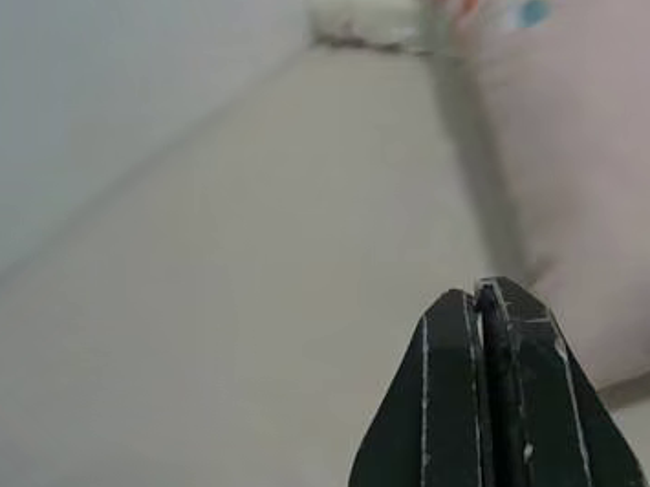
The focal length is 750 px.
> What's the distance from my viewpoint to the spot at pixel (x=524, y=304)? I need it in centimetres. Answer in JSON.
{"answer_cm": 9.1}
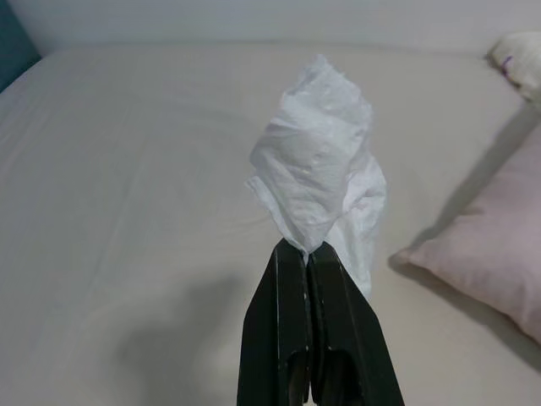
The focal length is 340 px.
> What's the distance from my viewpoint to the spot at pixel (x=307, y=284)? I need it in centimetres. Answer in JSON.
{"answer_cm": 8.0}
